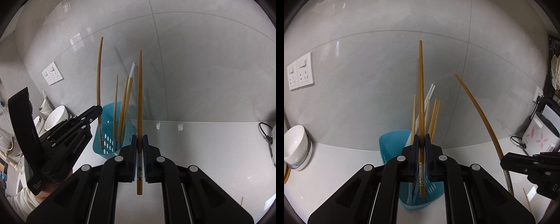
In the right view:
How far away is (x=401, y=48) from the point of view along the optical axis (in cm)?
17.7

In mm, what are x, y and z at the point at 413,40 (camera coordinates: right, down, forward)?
(-14, -142, 171)

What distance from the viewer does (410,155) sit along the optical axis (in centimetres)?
8.9

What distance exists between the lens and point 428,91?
0.766ft

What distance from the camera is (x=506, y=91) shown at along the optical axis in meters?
0.266

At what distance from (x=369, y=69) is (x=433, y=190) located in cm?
28.5

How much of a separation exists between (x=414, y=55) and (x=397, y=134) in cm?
17.1

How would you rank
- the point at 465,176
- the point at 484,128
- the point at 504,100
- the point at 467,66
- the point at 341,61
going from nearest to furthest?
the point at 465,176 < the point at 341,61 < the point at 467,66 < the point at 504,100 < the point at 484,128

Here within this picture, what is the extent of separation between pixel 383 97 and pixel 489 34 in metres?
0.310

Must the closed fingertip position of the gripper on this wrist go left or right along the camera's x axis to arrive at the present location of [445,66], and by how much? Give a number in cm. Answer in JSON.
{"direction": "right", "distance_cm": 5.3}

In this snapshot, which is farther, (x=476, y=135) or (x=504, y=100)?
(x=476, y=135)

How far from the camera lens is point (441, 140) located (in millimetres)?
332

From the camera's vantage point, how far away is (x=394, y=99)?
234 mm

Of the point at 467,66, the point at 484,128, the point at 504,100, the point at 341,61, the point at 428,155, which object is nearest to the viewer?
the point at 428,155

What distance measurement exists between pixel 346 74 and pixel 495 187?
0.287 metres

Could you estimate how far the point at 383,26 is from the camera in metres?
0.144

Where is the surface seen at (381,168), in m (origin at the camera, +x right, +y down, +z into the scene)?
(-0.032, 0.045, 0.075)

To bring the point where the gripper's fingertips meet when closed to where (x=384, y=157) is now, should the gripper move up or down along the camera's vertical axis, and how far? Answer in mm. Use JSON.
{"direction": "down", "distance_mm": 65}

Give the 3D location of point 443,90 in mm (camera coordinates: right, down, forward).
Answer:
(53, -54, 239)

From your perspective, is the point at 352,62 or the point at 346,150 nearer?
the point at 352,62

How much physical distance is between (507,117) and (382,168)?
1.578ft

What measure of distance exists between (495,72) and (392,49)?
0.271 m

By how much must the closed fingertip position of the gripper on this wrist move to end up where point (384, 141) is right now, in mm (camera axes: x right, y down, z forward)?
(-80, 27, 87)

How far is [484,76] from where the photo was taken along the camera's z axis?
0.755 feet

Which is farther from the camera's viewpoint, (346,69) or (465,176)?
(346,69)

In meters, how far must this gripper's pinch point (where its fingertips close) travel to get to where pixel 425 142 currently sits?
0.021

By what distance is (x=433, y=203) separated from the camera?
0.194 metres
